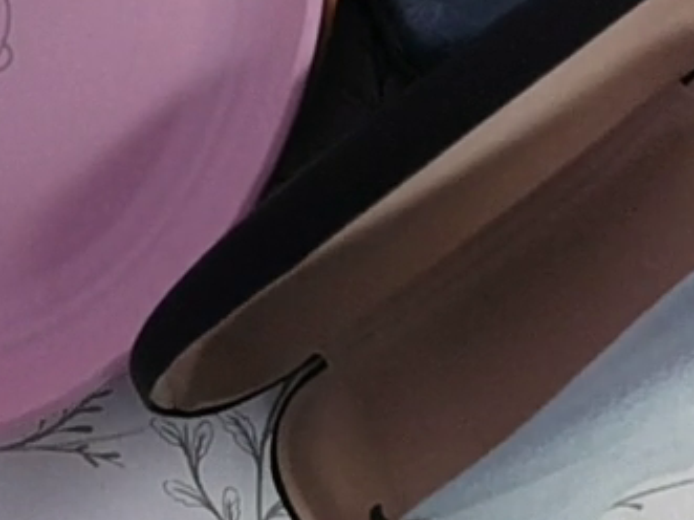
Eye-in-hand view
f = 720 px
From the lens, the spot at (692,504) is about 6.7 inches away.
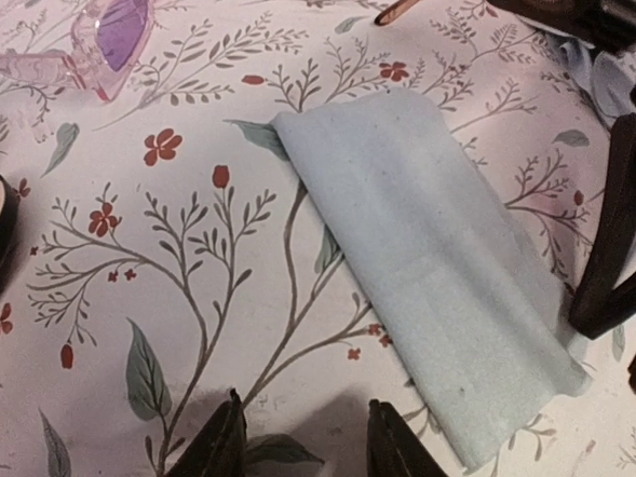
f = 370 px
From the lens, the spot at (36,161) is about 4.9 inches away.
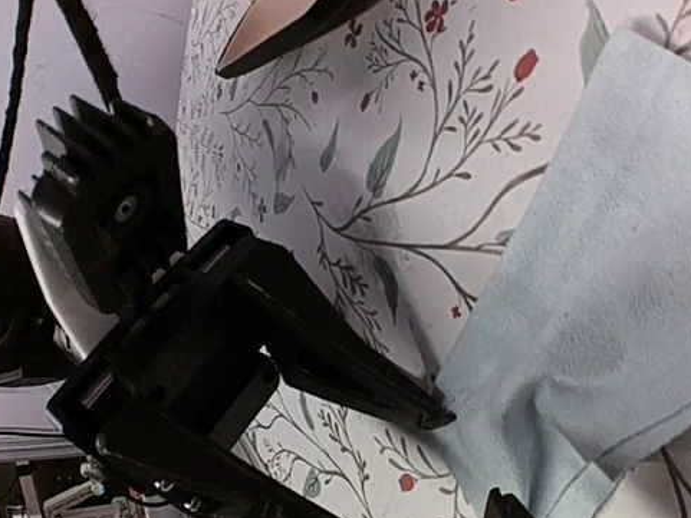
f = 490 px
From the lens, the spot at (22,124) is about 22.2 inches away.
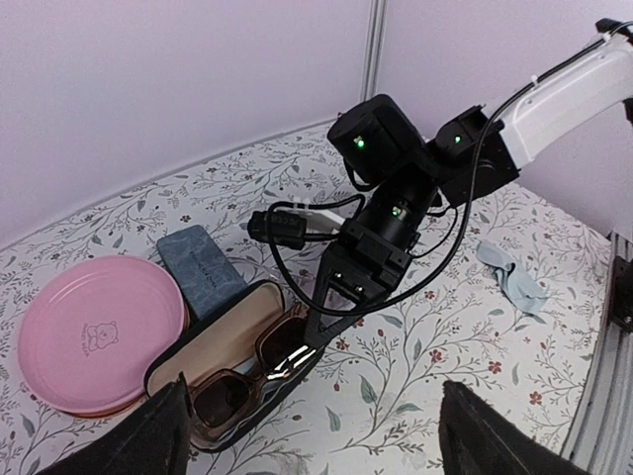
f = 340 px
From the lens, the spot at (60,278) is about 12.6 inches away.
